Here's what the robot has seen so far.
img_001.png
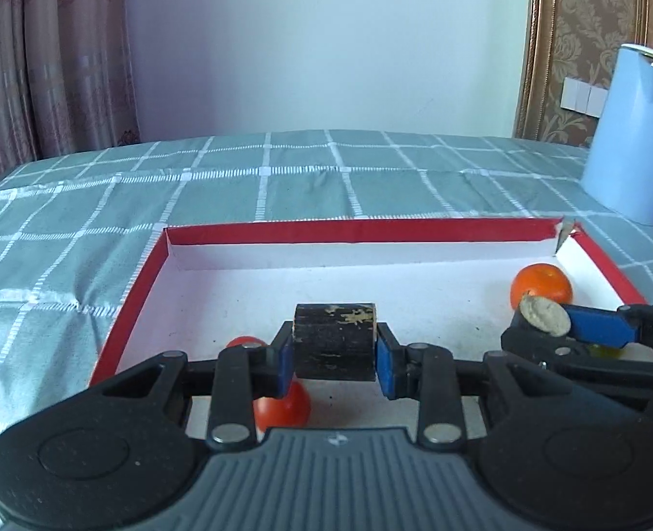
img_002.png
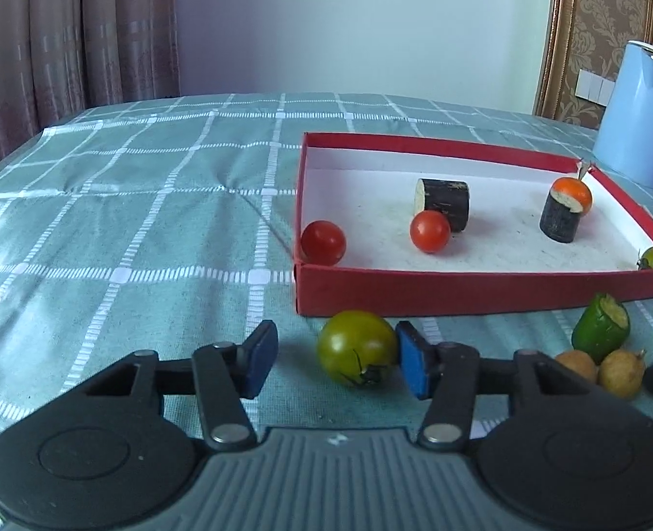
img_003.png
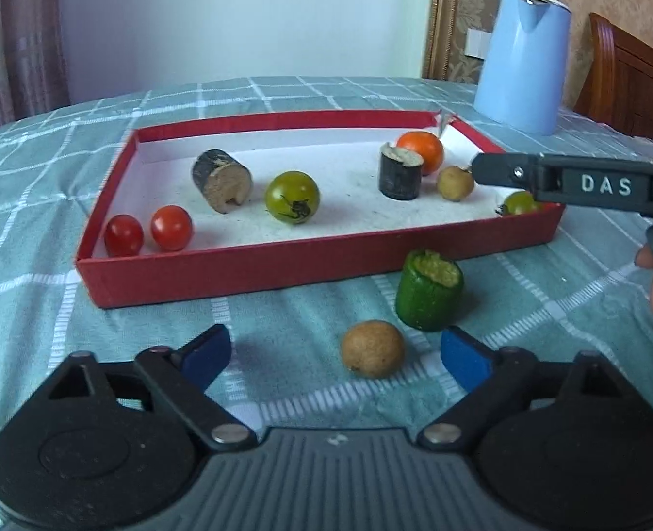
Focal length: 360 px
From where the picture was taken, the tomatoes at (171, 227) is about 7.5 in away.
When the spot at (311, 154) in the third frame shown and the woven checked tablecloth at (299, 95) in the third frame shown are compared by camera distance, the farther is the woven checked tablecloth at (299, 95) in the third frame shown.
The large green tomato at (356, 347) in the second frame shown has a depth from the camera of 5.1 in.
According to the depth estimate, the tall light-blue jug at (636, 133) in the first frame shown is 12.0 in from the camera.
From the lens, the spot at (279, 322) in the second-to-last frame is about 7.1 in away.
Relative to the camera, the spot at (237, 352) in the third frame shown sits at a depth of 6.2 in.
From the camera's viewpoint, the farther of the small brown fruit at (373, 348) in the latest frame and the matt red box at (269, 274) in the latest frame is the matt red box.
